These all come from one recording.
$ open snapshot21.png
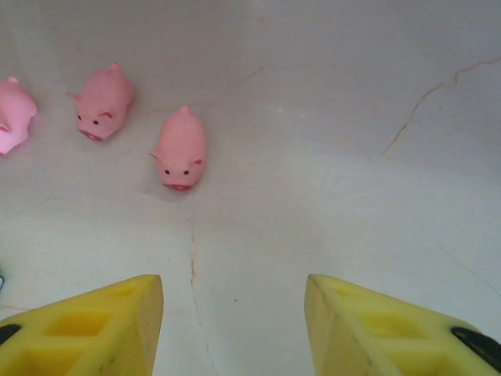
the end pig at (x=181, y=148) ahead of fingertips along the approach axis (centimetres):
11.1
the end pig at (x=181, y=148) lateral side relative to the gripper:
left
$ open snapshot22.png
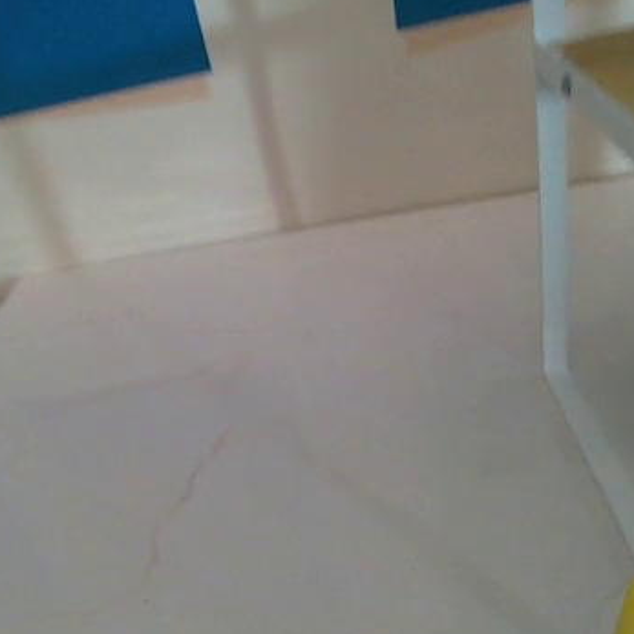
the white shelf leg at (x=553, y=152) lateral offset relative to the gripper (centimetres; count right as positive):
+12.3
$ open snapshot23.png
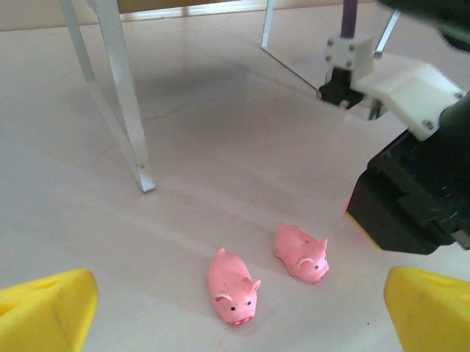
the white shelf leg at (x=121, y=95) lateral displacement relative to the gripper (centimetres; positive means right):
-7.8
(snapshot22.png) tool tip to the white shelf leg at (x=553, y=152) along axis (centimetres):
22.9
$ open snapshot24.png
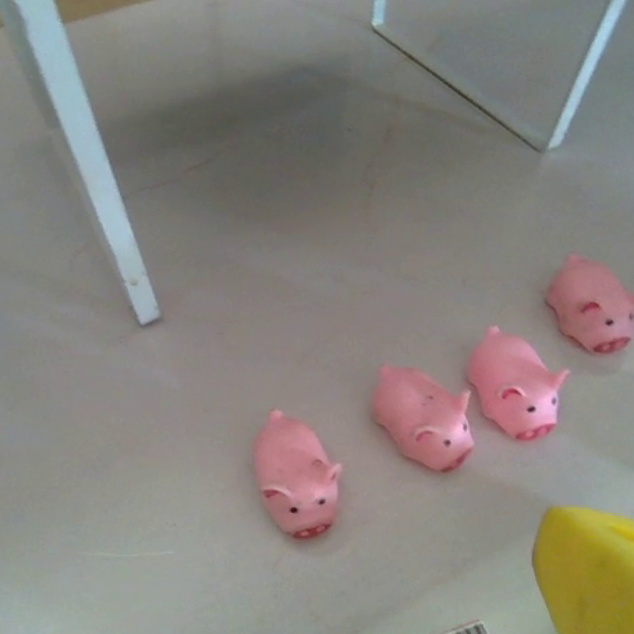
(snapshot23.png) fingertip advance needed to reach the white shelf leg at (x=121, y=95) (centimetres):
12.5
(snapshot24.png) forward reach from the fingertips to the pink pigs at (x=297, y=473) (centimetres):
9.9
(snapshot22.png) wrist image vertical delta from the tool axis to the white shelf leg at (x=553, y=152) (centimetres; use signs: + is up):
+1.8
